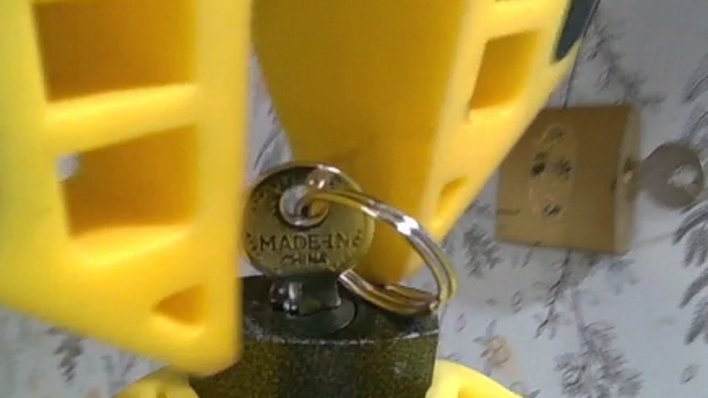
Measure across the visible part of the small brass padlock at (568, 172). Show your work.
True span: about 4.5 cm
Endpoints: (563, 247), (574, 108)
Apparent span = sqrt((574 - 563)^2 + (247 - 108)^2) = 139 px
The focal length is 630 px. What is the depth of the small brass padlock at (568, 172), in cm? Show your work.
Distance = focal length * true span / apparent span = 630 * 4.5 / 139 = 20.4 cm
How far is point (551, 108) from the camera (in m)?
0.211
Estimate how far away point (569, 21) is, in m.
0.071
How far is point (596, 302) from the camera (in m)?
0.201
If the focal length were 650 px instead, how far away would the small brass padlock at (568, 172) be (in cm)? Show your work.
Distance = focal length * true span / apparent span = 650 * 4.5 / 139 = 21.0 cm
